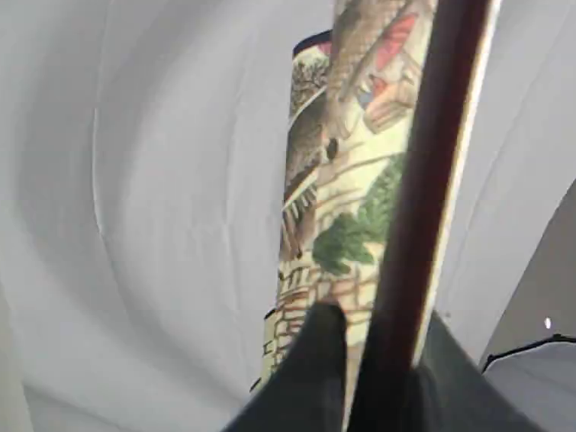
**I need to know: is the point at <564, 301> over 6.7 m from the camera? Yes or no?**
no

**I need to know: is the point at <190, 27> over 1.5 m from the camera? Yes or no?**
no

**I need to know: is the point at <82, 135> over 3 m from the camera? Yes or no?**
no

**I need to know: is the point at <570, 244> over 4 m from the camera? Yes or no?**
no

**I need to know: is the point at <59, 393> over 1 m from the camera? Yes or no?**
yes

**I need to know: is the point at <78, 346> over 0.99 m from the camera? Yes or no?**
yes

